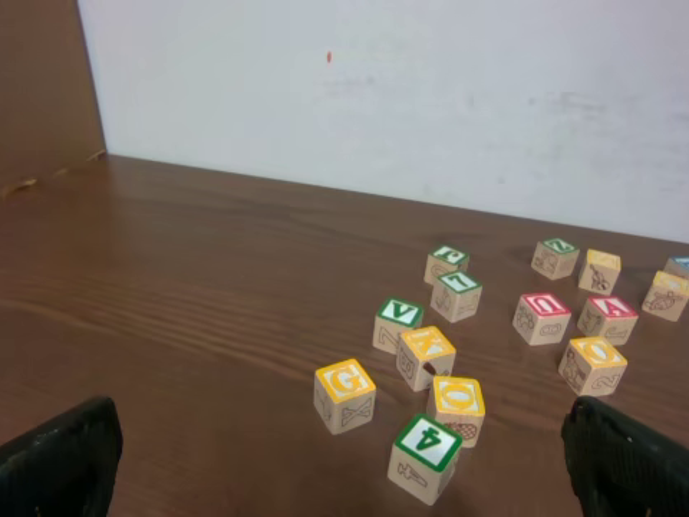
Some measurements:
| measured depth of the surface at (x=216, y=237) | 50.3 cm |
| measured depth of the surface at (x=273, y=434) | 29.1 cm |
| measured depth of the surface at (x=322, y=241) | 51.0 cm |
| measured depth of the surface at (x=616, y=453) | 7.9 cm |
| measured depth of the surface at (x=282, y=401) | 31.5 cm |
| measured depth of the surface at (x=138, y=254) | 46.4 cm |
